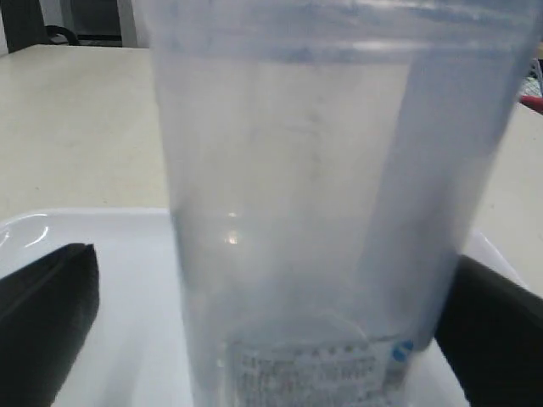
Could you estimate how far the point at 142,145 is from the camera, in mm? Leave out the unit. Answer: 340
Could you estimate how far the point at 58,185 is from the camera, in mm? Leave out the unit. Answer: 279
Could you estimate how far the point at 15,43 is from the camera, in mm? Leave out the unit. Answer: 666
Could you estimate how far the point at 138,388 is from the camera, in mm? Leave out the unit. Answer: 147
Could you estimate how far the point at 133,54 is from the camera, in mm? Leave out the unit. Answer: 657
